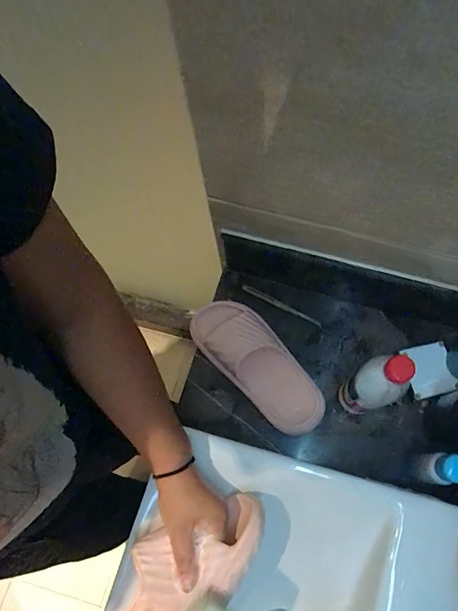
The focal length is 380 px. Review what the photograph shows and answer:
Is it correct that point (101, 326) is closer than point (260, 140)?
Yes

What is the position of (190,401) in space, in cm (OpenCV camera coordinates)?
(-6.6, 17.1, 64.9)

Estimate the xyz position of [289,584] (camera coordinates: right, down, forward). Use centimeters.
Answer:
(8.4, 39.3, 47.1)

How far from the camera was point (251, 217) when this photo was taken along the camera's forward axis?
0.584 m

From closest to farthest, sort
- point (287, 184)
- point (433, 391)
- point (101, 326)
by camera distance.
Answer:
point (101, 326) < point (287, 184) < point (433, 391)

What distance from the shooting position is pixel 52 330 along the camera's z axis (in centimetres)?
33.6

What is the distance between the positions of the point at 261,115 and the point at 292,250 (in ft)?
0.709

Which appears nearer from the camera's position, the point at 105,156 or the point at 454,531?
the point at 454,531

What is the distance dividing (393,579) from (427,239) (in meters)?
0.447

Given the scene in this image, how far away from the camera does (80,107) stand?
1.903ft

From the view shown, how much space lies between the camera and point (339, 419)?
1.957 feet

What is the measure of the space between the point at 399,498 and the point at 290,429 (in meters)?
0.190

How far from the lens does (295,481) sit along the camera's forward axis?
464 mm

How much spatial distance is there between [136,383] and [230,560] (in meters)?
0.217

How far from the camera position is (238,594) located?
448mm

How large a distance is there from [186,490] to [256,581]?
0.189 metres

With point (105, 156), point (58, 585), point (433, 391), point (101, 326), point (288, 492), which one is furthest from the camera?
point (58, 585)

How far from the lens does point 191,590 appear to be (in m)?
0.357

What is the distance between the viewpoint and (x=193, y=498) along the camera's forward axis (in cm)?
40.1

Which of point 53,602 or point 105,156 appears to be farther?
point 53,602

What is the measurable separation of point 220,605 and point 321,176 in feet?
1.632

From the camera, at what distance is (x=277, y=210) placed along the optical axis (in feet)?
1.831

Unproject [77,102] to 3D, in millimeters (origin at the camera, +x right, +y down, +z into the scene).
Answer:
(-200, -267, 575)
